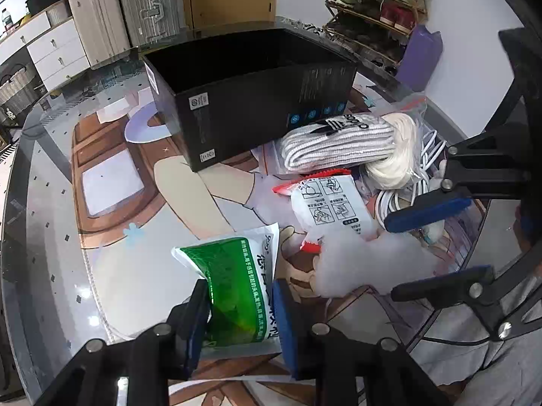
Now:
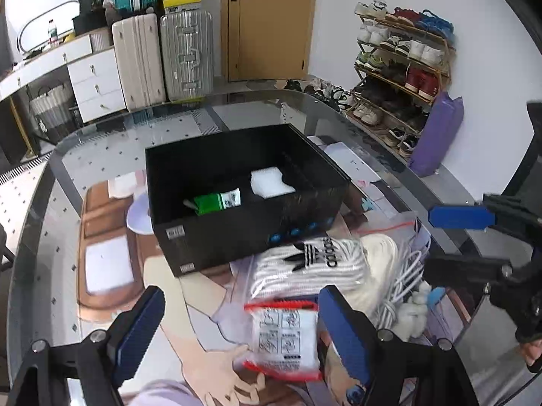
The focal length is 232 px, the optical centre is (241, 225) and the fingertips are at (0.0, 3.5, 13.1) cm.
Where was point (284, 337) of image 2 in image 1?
[333, 203]
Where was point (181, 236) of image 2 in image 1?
[205, 106]
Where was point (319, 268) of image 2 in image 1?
[352, 132]
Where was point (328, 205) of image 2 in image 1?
[340, 88]
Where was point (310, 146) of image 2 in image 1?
[310, 41]
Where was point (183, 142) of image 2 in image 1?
[181, 45]
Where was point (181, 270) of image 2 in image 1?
[201, 159]
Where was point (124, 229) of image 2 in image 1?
[123, 144]
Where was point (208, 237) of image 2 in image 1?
[232, 111]
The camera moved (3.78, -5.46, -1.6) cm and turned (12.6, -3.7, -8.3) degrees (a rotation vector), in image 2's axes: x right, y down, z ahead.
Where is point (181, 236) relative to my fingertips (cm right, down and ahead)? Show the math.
Same point in image 1: (205, 106)
Lens distortion: too large to triangulate
Depth ≈ 16.3 cm
Right of the camera = (x − centre x) × depth / focal length = (181 − 241) × 16.3 / 232 = -4.2 cm
Down from the camera = (y − centre y) × depth / focal length = (236 − 225) × 16.3 / 232 = 0.8 cm
Offset = (right, down, depth) − fingertips = (-4.2, 0.8, 16.3) − (0.0, 3.5, 13.1) = (-4.2, -2.7, 3.2) cm
If I closed now, would that point be between the fingertips? no
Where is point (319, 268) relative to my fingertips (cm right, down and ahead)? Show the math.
Same point in image 1: (352, 132)
Lens distortion: too large to triangulate
Depth ≈ 16.5 cm
Right of the camera ≈ 5.9 cm
Down from the camera ≈ 3.2 cm
Offset = (right, down, depth) − fingertips = (5.9, 3.2, 16.5) − (0.0, 3.5, 13.1) = (5.9, -0.3, 3.4) cm
If I closed now, would that point be between the fingertips? no
